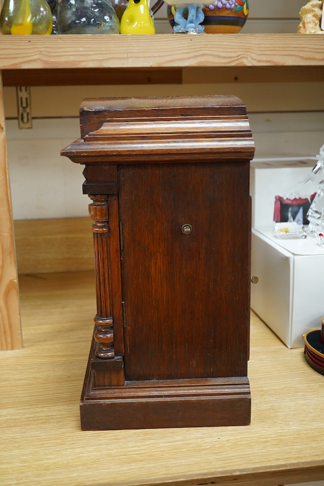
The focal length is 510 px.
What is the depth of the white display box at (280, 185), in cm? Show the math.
Opposite edges: (267, 158), (267, 228)
True span ≈ 16.7 cm
Span in the image = 228 - 158 = 70 px
Depth = focal length · true span / span in the image = 510 · 16.7 / 70 = 121.7 cm
